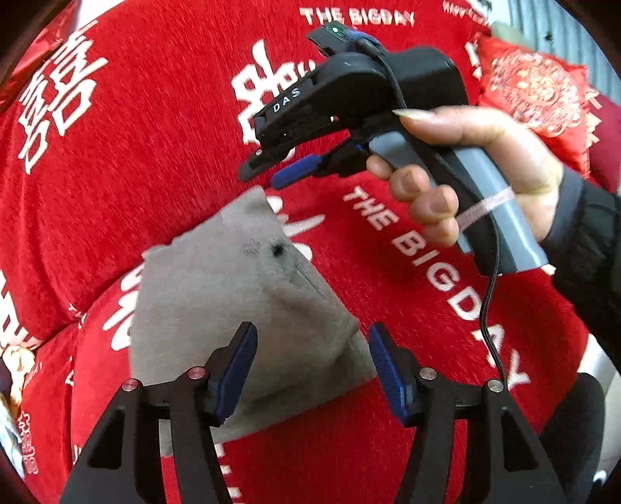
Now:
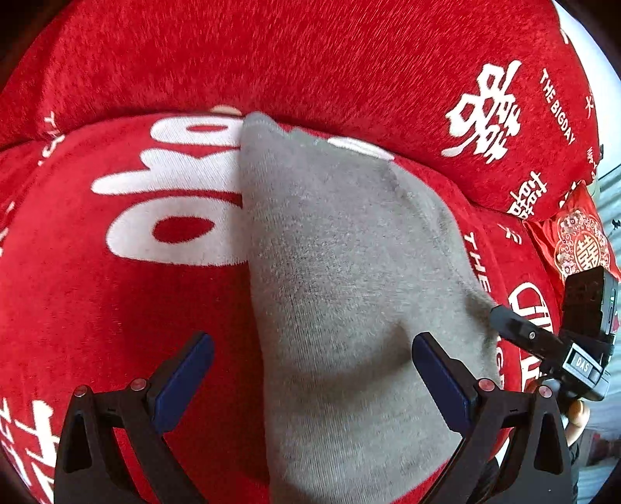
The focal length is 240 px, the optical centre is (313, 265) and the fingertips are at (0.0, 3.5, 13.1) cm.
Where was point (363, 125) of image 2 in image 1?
[214, 199]
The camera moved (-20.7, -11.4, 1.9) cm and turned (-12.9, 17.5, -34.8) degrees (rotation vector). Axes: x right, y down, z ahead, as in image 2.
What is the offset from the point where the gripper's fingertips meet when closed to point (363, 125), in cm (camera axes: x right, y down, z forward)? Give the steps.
In image 1: (214, 199)
Lens distortion: too large to triangulate
Depth by eye: about 25.0 cm
Right of the camera: about 6.0 cm
Down from the camera: about -16.9 cm
Offset = (right, down, depth) - fingertips = (6.0, -16.9, 25.0) - (0.0, 3.5, 13.1) = (6.0, -20.4, 11.9) cm
Between the fingers? no
